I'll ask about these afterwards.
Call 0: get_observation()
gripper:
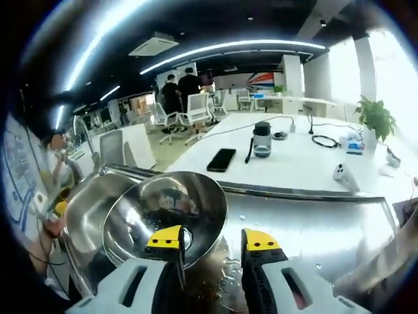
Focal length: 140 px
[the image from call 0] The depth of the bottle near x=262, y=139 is 47.8 cm.
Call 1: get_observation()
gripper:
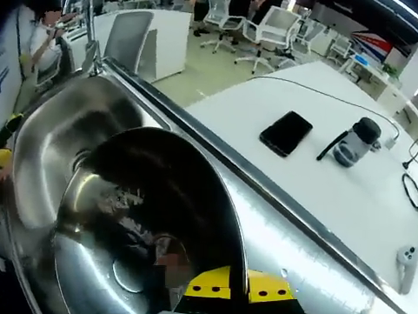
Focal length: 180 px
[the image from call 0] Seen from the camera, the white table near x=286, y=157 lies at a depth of 49.1 cm.
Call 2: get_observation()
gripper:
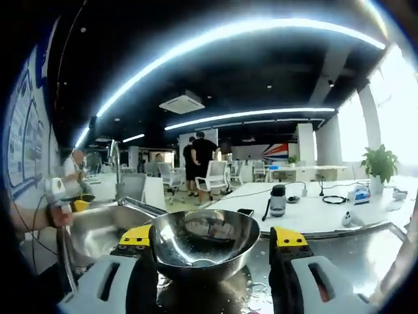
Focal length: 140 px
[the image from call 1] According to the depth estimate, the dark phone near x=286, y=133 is 38.7 cm from the camera.
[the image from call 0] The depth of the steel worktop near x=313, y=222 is 19.2 cm.
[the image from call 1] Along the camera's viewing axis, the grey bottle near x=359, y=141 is 30.3 cm out.
